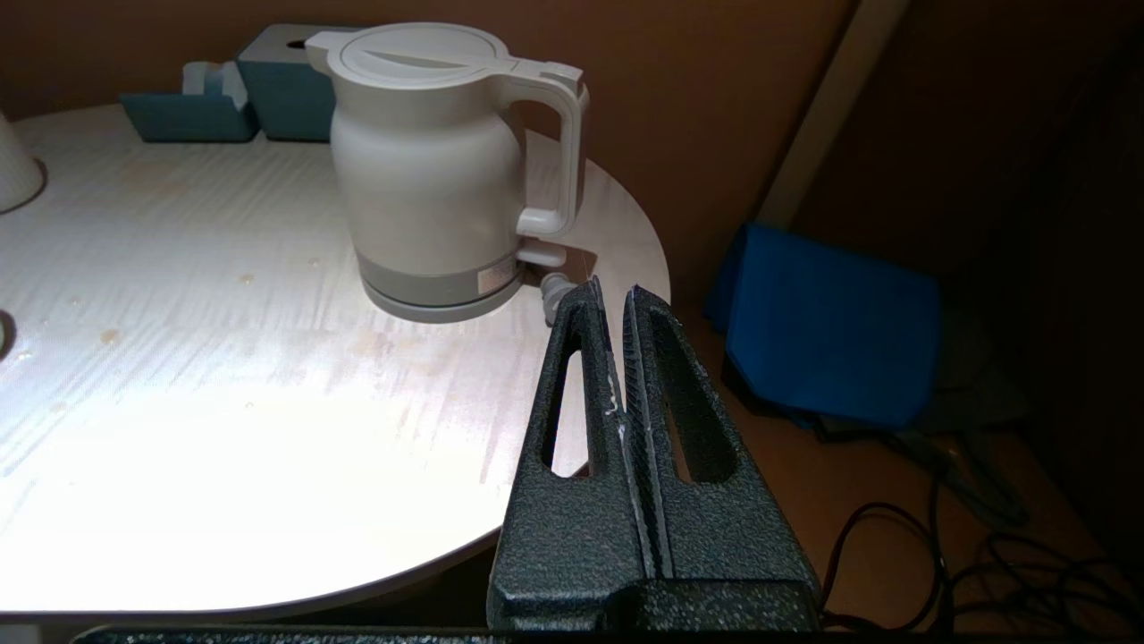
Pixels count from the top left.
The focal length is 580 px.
> If I'm looking through this camera, how far away is the blue cushion at [836, 314]?
75.4 cm
> Does the blue cushion at [836, 314] surpass 40 cm in width? (yes/no)
no
